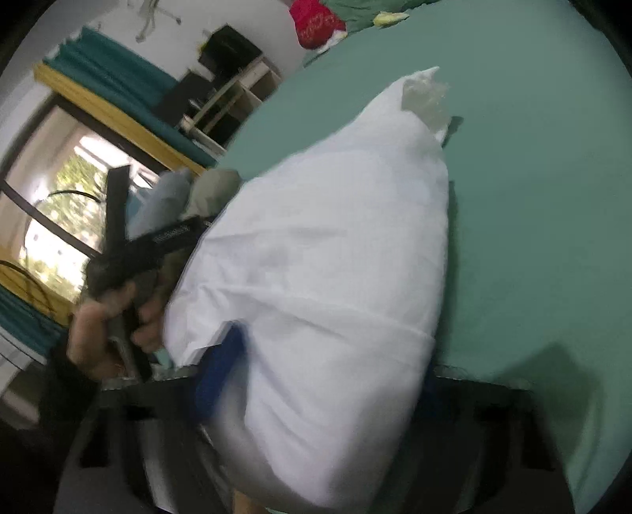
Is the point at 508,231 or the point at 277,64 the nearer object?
the point at 508,231

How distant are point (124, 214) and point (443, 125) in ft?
1.080

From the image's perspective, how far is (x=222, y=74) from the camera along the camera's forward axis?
1.485 m

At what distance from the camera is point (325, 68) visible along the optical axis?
594 mm

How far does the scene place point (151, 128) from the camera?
1.190 metres

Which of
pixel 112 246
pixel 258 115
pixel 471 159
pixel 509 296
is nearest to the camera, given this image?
pixel 509 296

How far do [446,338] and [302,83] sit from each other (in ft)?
2.816

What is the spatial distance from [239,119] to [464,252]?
2.215m

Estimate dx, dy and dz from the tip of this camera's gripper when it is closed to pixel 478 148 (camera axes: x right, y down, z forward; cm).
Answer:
(12.3, -12.3, 1.0)

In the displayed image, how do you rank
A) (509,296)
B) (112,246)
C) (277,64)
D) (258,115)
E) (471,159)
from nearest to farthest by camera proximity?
(509,296) → (471,159) → (112,246) → (258,115) → (277,64)

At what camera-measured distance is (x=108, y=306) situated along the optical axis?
179 millimetres

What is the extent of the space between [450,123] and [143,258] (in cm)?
32.7

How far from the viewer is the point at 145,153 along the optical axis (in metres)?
1.300

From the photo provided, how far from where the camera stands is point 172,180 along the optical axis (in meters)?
0.404

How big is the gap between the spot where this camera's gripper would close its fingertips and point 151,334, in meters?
0.208

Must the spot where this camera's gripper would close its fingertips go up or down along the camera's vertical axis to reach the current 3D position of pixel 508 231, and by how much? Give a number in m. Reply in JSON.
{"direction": "up", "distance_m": 0.055}

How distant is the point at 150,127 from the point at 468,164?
182.2cm

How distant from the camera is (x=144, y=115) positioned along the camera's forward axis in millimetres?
1121

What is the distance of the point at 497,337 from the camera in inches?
3.56

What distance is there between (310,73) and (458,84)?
72.9cm

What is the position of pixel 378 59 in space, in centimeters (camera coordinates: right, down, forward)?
(13.4, -43.0, 36.5)

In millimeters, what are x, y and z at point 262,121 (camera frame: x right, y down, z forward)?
(-175, -474, 700)

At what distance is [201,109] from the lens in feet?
4.329

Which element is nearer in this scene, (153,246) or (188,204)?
(153,246)

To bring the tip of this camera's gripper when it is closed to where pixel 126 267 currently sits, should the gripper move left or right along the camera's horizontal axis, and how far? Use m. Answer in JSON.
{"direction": "left", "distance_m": 0.195}

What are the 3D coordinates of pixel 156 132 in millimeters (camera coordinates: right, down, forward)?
(-1079, -890, 1222)
